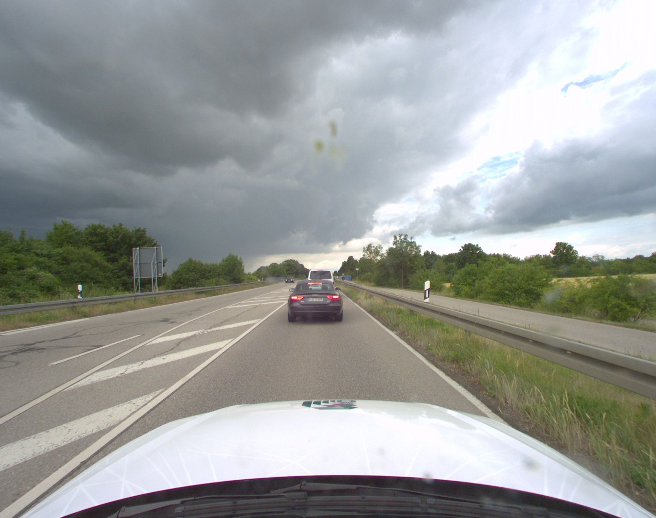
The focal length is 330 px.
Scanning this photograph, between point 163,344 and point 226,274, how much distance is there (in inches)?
1731

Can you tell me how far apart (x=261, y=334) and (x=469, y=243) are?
75.9 m

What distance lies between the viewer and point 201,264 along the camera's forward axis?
47015mm

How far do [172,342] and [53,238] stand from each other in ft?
107

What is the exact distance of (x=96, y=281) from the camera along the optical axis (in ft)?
90.2

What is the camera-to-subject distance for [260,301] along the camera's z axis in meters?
20.1

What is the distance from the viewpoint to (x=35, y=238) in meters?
29.5

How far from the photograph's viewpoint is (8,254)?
73.9 ft

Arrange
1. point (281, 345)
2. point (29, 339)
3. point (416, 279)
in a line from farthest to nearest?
point (416, 279) > point (29, 339) > point (281, 345)

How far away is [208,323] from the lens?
35.3ft

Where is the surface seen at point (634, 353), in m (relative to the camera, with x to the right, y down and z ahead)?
(5.68, 1.74, 6.11)

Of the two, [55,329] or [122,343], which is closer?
[122,343]

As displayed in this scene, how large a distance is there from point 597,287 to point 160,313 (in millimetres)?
17151

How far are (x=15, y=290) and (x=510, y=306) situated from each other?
2750cm

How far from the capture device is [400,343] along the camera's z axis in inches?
284

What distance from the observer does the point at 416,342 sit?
6.98 m

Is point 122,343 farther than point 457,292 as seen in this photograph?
No

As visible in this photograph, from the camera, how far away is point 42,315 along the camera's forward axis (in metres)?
12.3

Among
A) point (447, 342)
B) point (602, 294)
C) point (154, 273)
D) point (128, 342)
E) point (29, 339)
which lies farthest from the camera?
point (154, 273)

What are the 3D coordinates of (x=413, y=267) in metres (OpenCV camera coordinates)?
(9.87, 1.04, 38.42)

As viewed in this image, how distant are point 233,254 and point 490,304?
41230 millimetres

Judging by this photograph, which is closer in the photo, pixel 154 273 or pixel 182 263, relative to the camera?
pixel 154 273

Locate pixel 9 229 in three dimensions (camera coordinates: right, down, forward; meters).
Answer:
(-23.71, -2.16, 24.52)
